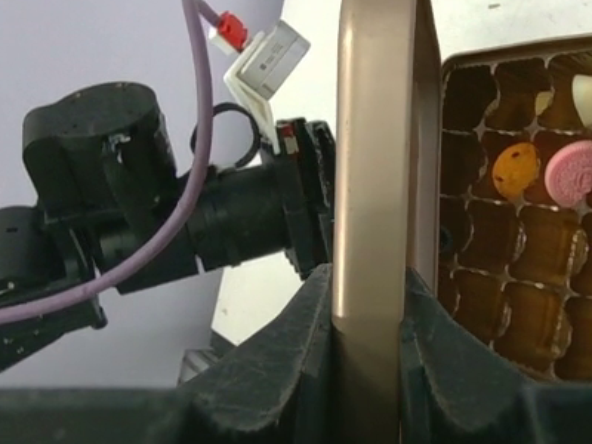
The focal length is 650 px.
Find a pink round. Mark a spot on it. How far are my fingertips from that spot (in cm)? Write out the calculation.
Where the fingertips would meet: at (363, 277), depth ~ 14.9 cm
Pink round: at (576, 166), depth ~ 34.6 cm
Forward = object depth - fingertip depth = 34.6 - 14.9 = 19.7 cm
Right of the fingertips ~ 11.1 cm
Down from the fingertips ~ -3.6 cm
Total distance = sqrt(forward**2 + right**2 + down**2) = sqrt(19.7**2 + 11.1**2 + (-3.6)**2) = 22.9 cm
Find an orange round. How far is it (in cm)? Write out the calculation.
Pixel: (514, 173)
Opposite edges: (497, 189), (536, 150)
Size in the image = sqrt((536 - 497)**2 + (189 - 150)**2) = 55 px
Physical size ~ 3.3 cm
Depth = focal length * physical size / size in the image = 650 * 3.3 / 55 = 39.0 cm
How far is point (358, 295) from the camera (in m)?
0.10
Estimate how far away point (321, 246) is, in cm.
37.9
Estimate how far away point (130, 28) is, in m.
0.76
